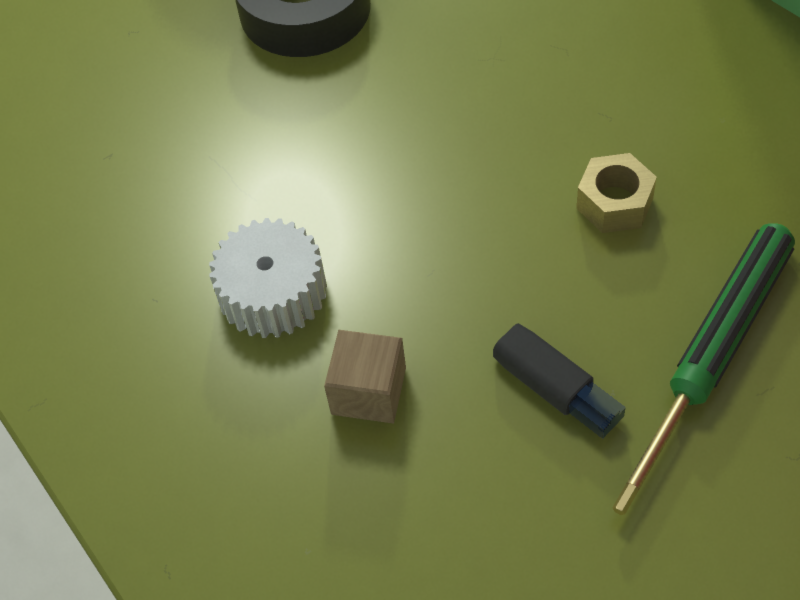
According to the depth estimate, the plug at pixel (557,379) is 43.9 centimeters from the camera.
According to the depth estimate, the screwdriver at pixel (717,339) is 44.1 centimeters from the camera.
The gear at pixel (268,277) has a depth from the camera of 46.2 centimeters.
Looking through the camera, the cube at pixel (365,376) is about 43.3 centimeters away.
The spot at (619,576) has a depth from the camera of 41.3 centimeters.
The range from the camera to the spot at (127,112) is 53.4 centimeters.
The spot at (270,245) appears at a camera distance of 46.9 centimeters.
